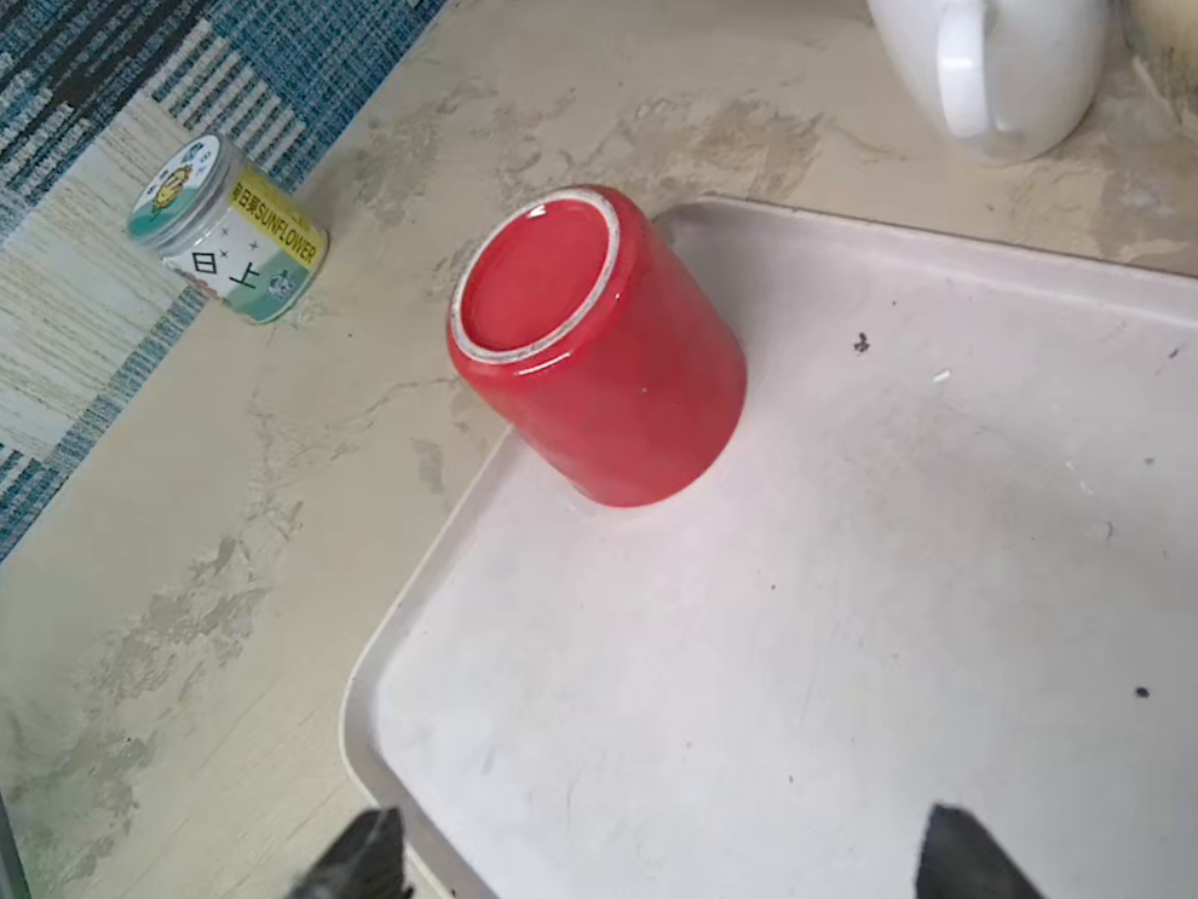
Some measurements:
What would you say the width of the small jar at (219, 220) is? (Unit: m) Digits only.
0.07

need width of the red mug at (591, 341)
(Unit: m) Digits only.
0.08

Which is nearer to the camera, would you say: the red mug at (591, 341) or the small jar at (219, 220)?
red mug

